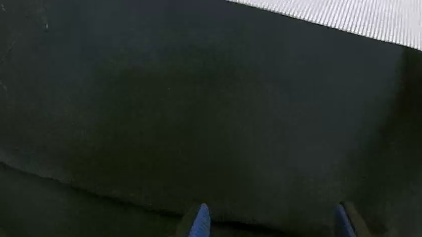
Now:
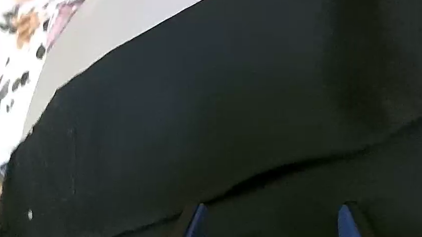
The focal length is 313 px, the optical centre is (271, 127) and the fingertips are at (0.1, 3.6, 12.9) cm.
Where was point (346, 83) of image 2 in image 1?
[365, 182]
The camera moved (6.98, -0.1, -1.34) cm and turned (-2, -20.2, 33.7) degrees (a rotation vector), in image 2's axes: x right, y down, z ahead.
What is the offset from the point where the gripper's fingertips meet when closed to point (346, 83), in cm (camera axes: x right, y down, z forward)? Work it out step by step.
Same point in image 1: (365, 182)
Lens distortion: small
With the camera's turn undone = (365, 182) rotated by (2, 20.2, -33.7) degrees = (515, 71)
Disparity in x = 515 - 346 = 169 px
Pixels from centre = 515 - 271 = 244 px
Depth = (focal length × move right - pixels from centre × move ahead) / disparity = (313 × 6.98 - 244 × (-1.34)) / 169 = (2184.74 - (-326.96)) / 169 = 2511.7 / 169 = 14.9 cm
Right of the camera ≈ 3.7 cm
Down from the camera ≈ -2.2 cm
Offset = (right, down, depth) - fingertips = (3.7, -2.2, 14.9) - (0.1, 3.6, 12.9) = (3.6, -5.8, 2.0) cm
Between the fingers? no
